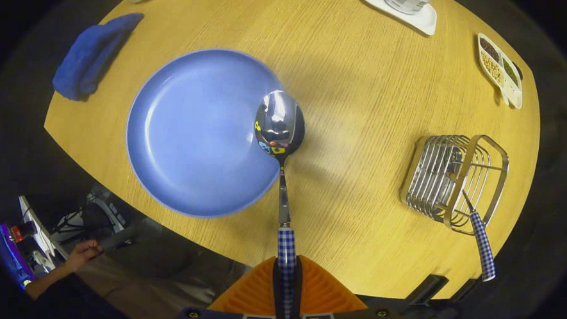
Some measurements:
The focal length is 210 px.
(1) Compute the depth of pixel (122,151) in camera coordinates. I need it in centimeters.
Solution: 25.4
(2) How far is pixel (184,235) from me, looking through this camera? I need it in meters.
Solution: 0.257
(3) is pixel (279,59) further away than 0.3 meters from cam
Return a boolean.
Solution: False
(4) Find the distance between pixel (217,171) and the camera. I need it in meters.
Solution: 0.241
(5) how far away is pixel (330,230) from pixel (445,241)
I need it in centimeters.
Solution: 20.4
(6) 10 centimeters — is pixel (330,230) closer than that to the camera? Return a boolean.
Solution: False
